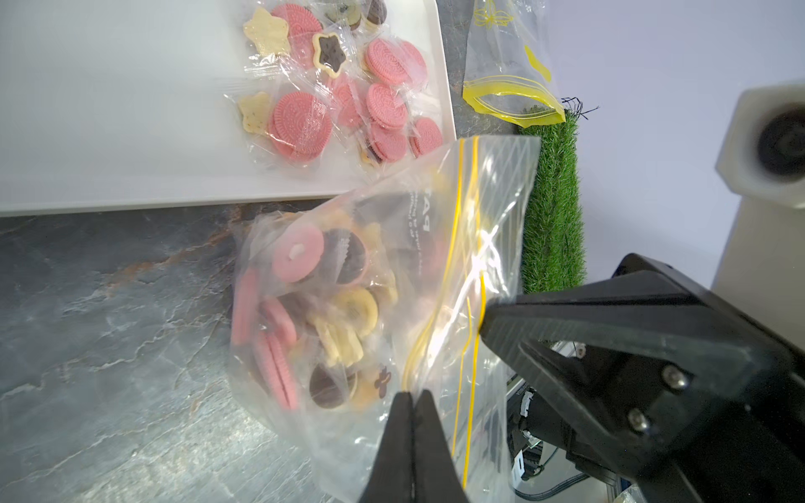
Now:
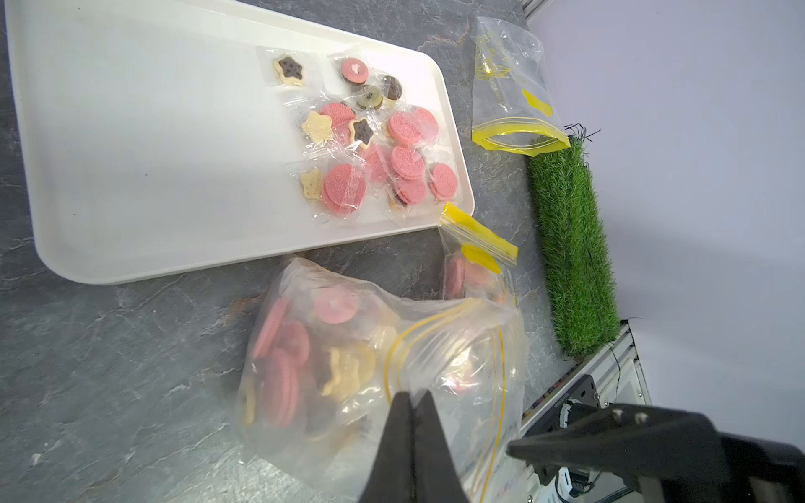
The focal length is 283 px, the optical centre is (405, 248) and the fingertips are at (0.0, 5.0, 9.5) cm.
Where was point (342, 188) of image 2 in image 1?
[298, 125]
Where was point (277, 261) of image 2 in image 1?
[199, 213]
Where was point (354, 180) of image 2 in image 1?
[315, 116]
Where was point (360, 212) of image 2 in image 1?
[322, 162]
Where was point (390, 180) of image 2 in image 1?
[363, 125]
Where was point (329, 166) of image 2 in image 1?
[281, 91]
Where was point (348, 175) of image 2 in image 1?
[307, 108]
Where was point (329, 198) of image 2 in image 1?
[279, 136]
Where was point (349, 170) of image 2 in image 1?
[310, 102]
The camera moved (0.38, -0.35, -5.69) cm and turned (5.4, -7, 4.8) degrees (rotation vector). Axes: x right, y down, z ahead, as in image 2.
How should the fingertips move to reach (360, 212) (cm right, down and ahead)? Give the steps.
Match in image 1: (322, 162)
Lens distortion: small, but non-square pixels can throw off triangulation
Estimated depth ≈ 31.2 cm
Right of the camera ≈ -4.9 cm
Down from the camera ≈ -3.7 cm
From the fingertips = (right, down, depth) - fingertips = (-4.9, -3.7, 31.2) - (0.0, 5.0, 9.5) = (-4.9, -8.7, 21.7) cm
Between the fingers? no
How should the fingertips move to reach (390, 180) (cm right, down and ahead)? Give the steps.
Match in image 1: (363, 125)
Lens distortion: small, but non-square pixels can throw off triangulation
Estimated depth ≈ 32.7 cm
Right of the camera ≈ -1.8 cm
Down from the camera ≈ -7.4 cm
From the fingertips = (right, down, depth) - fingertips = (-1.8, -7.4, 32.7) - (0.0, 5.0, 9.5) = (-1.8, -12.4, 23.2) cm
Between the fingers? no
